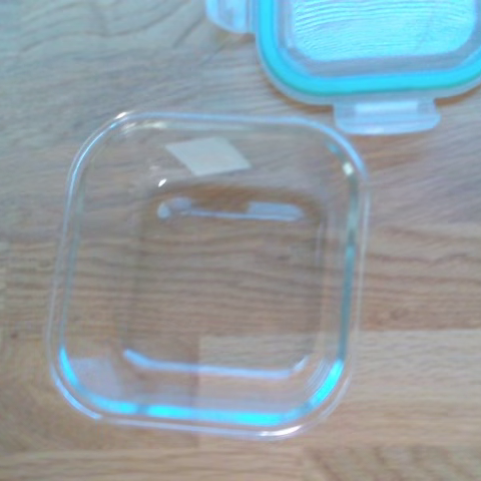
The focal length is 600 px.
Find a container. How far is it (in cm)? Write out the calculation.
Location: (207, 288)
Edges: (57, 257), (361, 286)
Span in the image = √((361 − 57)² + (286 − 257)²) = 305 px
Physical span ≈ 15.5 cm
Depth = focal length × physical span / span in the image = 600 × 15.5 / 305 = 30.5 cm
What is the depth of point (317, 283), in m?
0.296
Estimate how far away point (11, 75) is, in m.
0.326
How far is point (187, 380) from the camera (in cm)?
29.3
